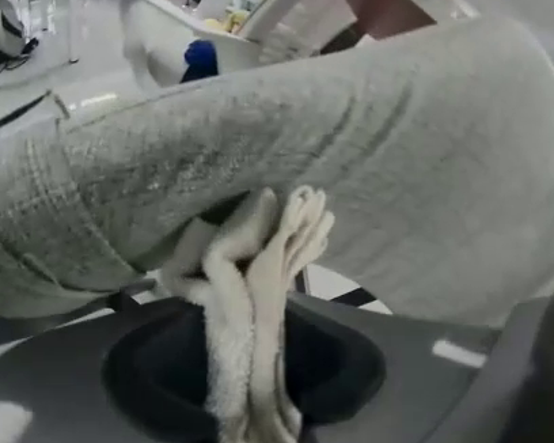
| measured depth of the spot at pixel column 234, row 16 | 308 mm |
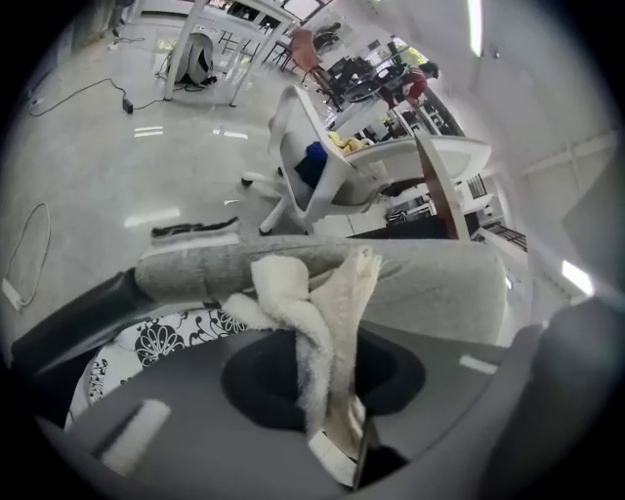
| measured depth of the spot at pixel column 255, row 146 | 858 mm |
